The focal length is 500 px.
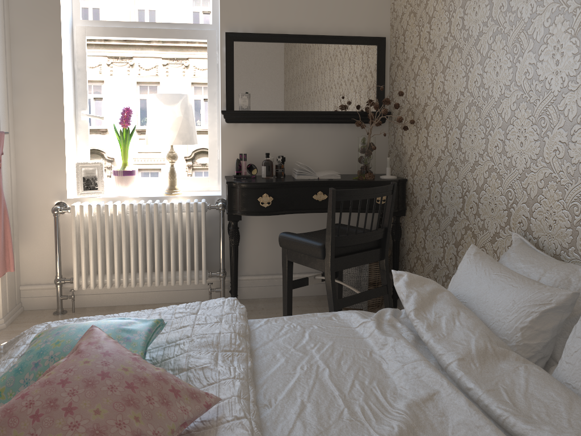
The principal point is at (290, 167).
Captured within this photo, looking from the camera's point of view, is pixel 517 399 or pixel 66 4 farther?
pixel 66 4

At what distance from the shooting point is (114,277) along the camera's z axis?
9.95ft

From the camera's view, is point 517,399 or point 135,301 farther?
point 135,301

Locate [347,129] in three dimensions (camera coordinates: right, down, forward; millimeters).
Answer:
(382, -253, 3352)

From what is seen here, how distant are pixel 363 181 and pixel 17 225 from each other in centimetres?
212

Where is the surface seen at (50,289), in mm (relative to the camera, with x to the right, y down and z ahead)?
(-1497, 760, 3127)

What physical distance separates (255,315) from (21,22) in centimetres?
225

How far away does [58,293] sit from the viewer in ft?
9.97

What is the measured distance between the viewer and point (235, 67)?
10.5 ft

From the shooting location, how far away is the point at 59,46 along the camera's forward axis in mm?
3033

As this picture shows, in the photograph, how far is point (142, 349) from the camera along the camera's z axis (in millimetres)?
1202

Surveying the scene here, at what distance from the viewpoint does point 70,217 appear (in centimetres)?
312

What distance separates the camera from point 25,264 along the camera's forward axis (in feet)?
10.2

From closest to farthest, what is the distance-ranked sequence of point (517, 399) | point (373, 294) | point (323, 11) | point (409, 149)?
point (517, 399) → point (373, 294) → point (409, 149) → point (323, 11)

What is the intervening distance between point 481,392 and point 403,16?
8.05 feet

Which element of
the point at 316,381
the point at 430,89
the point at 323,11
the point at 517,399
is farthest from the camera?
the point at 323,11

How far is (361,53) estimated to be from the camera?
10.9 ft

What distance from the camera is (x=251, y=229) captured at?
330 centimetres

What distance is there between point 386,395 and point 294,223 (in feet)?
7.01

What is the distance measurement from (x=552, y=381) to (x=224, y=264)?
2298 millimetres

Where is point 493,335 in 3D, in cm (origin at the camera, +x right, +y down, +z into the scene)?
(56, 46, 138)

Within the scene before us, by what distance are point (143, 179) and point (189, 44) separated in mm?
964
